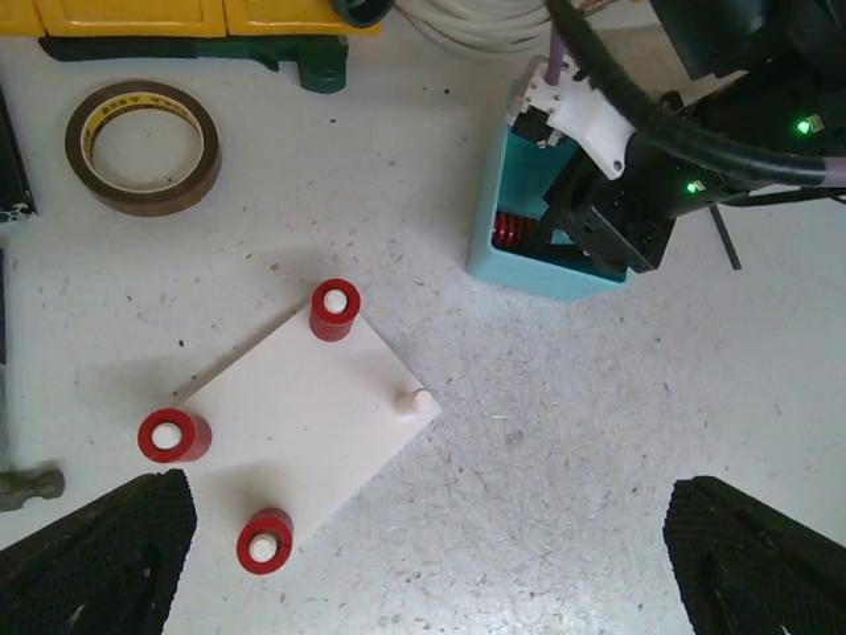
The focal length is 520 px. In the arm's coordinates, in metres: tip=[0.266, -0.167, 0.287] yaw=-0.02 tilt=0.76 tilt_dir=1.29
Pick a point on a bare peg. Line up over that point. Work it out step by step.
Bare peg: pixel (419, 396)
Spot straight below the gripper: (344, 482)
Error right in the picture ≈ 0.048 m
Error up in the picture ≈ 0.057 m
Picture right, in the arm's axes = (cos(yaw), sin(yaw)) = (cos(-0.02), sin(-0.02)) = (1.000, -0.020)
Picture up, in the arm's axes = (-sin(yaw), cos(yaw)) = (0.020, 1.000)
Move = error right × picture right + error up × picture up = 0.048 × (1.000, -0.020) + 0.057 × (0.020, 1.000) = (0.049, 0.056) m
Goal = tip + move = (0.266, -0.167) + (0.049, 0.056) = (0.315, -0.111) m
Distance to move = √(0.049² + 0.056²) = 0.074 m
Already lined up (within 0.02 m)? 0.074 ≥ 0.02, so no
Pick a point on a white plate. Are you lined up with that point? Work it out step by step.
White plate: pixel (299, 423)
Spot straight below the gripper: (344, 482)
Error right in the picture ≈ -0.032 m
Error up in the picture ≈ 0.038 m
Picture right, in the arm's axes = (cos(yaw), sin(yaw)) = (cos(-0.02), sin(-0.02)) = (1.000, -0.020)
Picture up, in the arm's axes = (-sin(yaw), cos(yaw)) = (0.020, 1.000)
Move = error right × picture right + error up × picture up = -0.032 × (1.000, -0.020) + 0.038 × (0.020, 1.000) = (-0.031, 0.039) m
Goal = tip + move = (0.266, -0.167) + (-0.031, 0.039) = (0.235, -0.128) m
Distance to move = √((-0.031)² + 0.039²) = 0.050 m
Lined up (within 0.02 m)? 0.050 ≥ 0.02, so no
